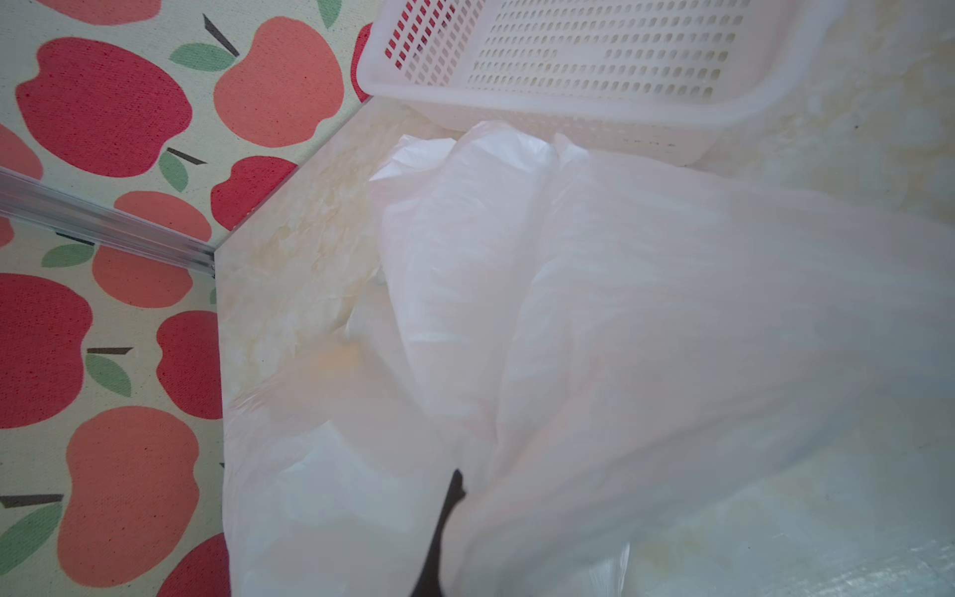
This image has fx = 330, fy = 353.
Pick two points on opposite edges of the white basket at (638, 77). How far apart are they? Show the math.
Physical size ≈ 32.8 cm
Edge pixels: (358, 82), (796, 82)
Size in pixels = 796 - 358 = 438 px
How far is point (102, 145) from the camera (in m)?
0.453
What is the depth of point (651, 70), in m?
0.303
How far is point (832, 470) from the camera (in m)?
0.198
